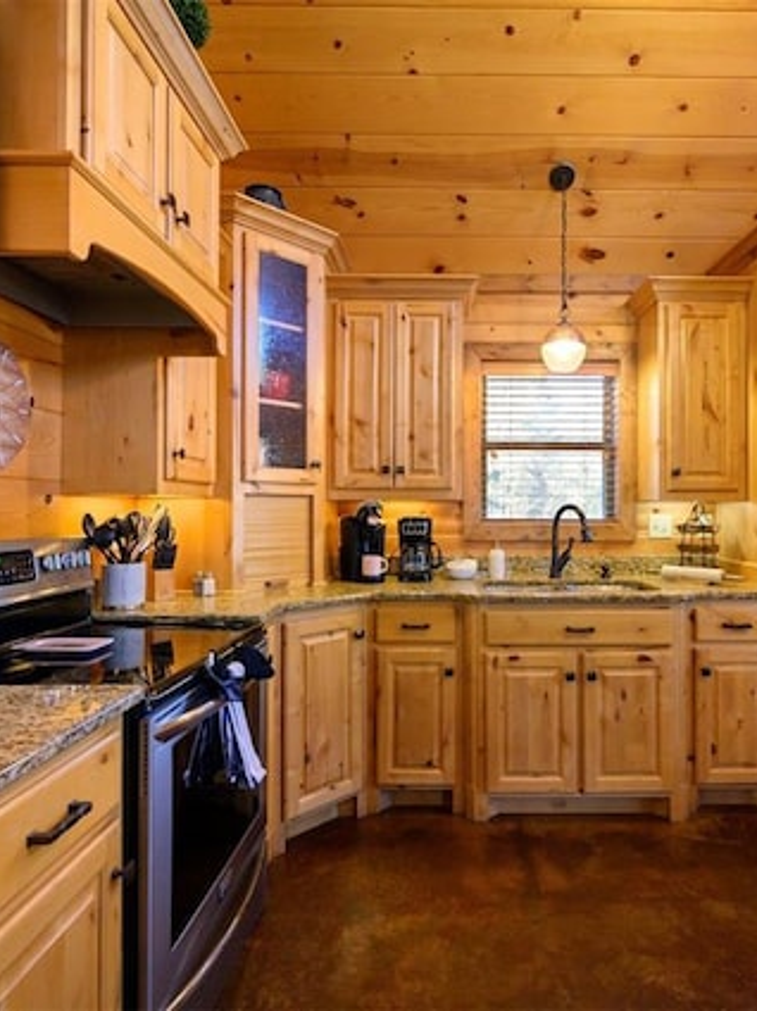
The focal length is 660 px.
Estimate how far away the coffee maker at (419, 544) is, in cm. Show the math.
Edges: (419, 516), (420, 582)
Actual size ≈ 31.7 cm
Apparent size = √((420 - 419)² + (582 - 516)²) = 66 px
Distance from the camera = focal length · actual size / apparent size = 660 · 31.7 / 66 = 317.0 cm
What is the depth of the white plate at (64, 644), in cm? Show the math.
Edges: (17, 645), (111, 645)
Actual size ≈ 23.6 cm
Apparent size = 111 - 17 = 94 px
Distance from the camera = focal length · actual size / apparent size = 660 · 23.6 / 94 = 165.7 cm
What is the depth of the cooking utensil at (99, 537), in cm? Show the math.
Edges: (109, 518), (109, 562)
Actual size ≈ 14.4 cm
Apparent size = 562 - 518 = 44 px
Distance from the camera = focal length · actual size / apparent size = 660 · 14.4 / 44 = 216.0 cm
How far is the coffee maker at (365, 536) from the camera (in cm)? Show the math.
Edges: (363, 502), (363, 582)
Actual size ≈ 36.6 cm
Apparent size = 582 - 502 = 80 px
Distance from the camera = focal length · actual size / apparent size = 660 · 36.6 / 80 = 301.9 cm
